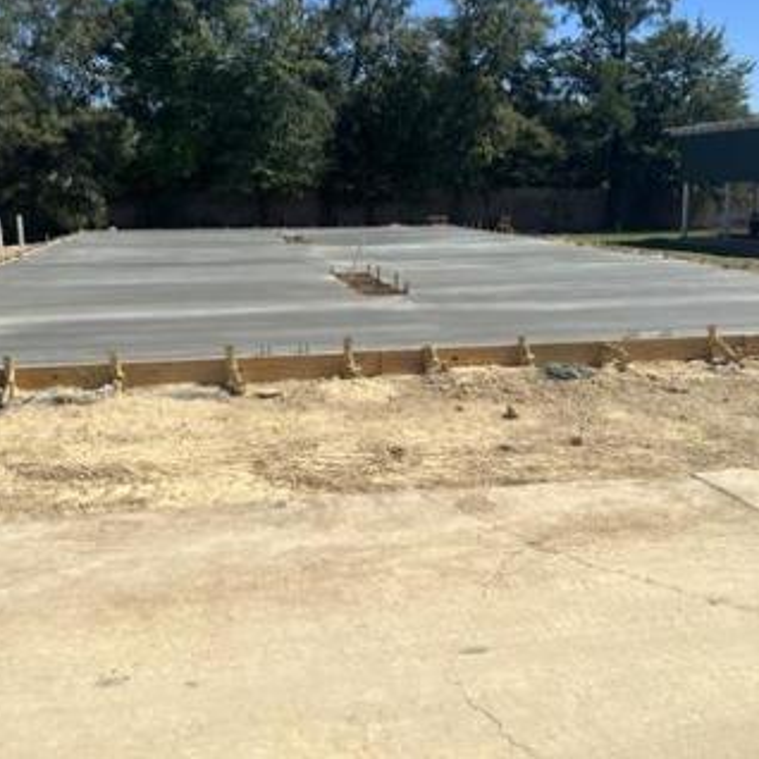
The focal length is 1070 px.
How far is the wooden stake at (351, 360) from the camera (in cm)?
959.4
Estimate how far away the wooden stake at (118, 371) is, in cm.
906.2
